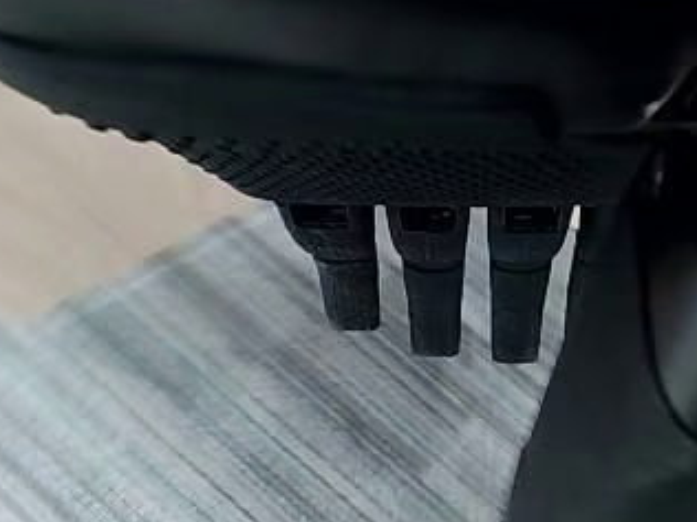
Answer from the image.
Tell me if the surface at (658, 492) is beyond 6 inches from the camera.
No
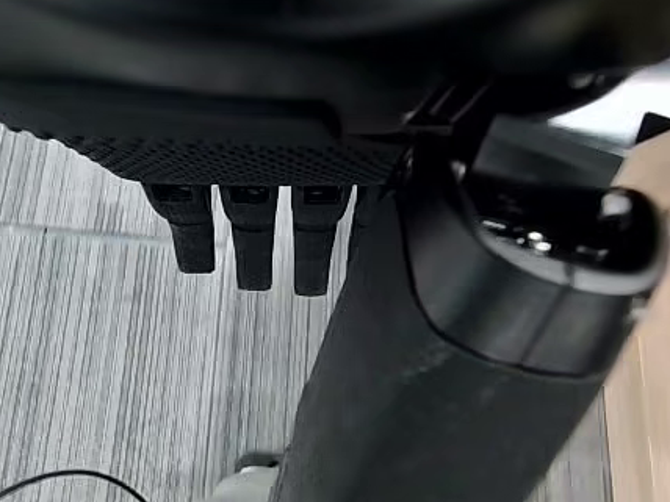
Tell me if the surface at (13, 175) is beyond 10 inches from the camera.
Yes
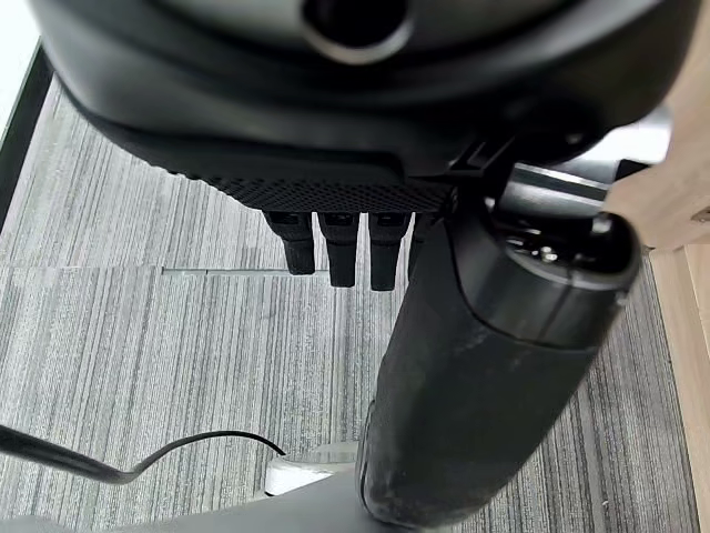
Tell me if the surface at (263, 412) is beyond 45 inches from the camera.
No
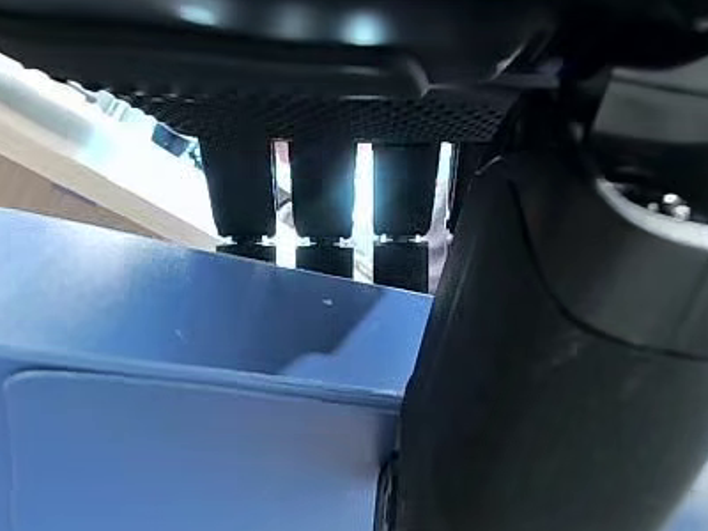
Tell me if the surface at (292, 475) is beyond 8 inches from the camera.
No
